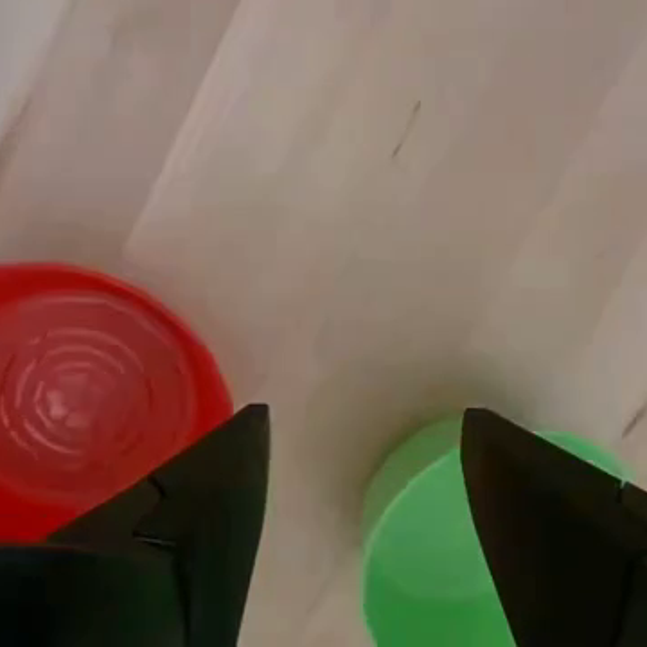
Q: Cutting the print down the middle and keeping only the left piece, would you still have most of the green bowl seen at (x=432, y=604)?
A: No.
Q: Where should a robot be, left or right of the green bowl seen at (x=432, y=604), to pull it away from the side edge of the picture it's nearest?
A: Left.
